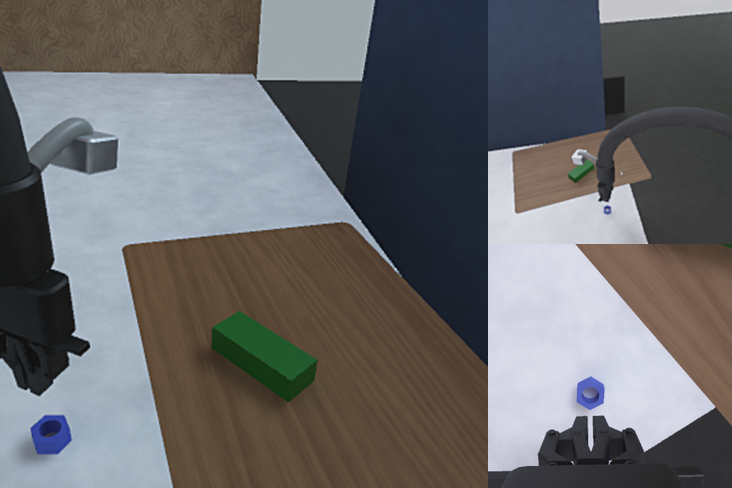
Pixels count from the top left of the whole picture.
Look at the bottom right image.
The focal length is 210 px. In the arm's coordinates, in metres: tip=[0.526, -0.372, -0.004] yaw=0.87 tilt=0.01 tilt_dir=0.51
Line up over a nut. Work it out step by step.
Nut: pixel (592, 401)
Where the gripper would land: (588, 394)
Offset right in the image ≈ 0.003 m
Offset up in the image ≈ -0.004 m
Image right, in the arm's axes = (cos(yaw), sin(yaw)) = (cos(0.87), sin(0.87)) = (0.645, 0.764)
Image up, in the arm's axes = (-sin(yaw), cos(yaw)) = (-0.764, 0.645)
Move = offset right · image right + offset up · image up = 0.003 · (0.645, 0.764) + (-0.004) · (-0.764, 0.645) = (0.005, 0.000) m
Goal = tip + move = (0.526, -0.372) + (0.005, 0.000) = (0.531, -0.372) m
Length of the move = √(0.005² + 0.000²) = 0.005 m
Lined up before the move (within 0.02 m)? 0.005 < 0.02, so yes
